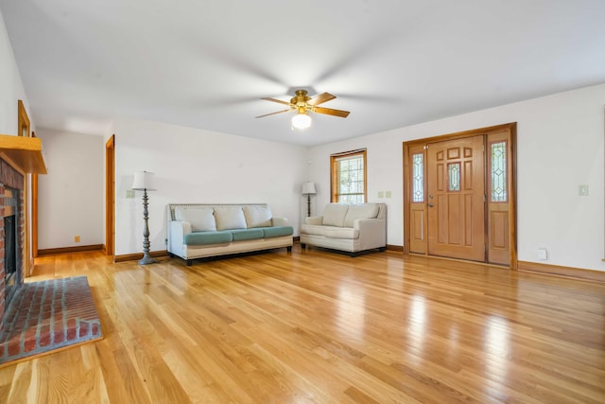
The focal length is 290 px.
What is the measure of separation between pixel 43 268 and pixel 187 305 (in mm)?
3063

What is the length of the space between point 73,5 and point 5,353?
2201 millimetres

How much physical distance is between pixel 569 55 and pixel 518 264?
2563 mm

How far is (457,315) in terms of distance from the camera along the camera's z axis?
231cm

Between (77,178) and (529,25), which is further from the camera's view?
(77,178)

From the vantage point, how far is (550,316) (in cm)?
229

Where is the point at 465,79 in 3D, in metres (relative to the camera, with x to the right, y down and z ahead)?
(1.76, -1.32, 3.16)

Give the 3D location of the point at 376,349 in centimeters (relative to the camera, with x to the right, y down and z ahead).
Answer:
(45, 90, 179)

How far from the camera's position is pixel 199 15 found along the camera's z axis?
207 centimetres

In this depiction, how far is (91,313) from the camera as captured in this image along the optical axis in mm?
2205

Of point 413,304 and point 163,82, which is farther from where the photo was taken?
point 163,82

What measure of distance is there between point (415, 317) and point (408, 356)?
0.64m

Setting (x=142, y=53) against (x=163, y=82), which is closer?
(x=142, y=53)

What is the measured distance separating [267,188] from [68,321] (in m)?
4.55

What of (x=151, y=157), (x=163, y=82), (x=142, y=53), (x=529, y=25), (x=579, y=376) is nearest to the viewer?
(x=579, y=376)

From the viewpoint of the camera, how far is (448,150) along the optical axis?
4.68m

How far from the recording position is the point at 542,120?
3719mm

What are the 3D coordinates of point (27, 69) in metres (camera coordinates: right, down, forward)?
(-2.69, -1.30, 2.86)

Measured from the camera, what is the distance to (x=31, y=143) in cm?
146

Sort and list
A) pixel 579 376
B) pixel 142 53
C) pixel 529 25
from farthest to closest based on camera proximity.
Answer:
pixel 142 53 > pixel 529 25 > pixel 579 376

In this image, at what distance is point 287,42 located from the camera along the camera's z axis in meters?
2.40

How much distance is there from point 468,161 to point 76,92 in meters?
5.36

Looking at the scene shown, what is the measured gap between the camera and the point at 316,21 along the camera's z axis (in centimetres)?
214
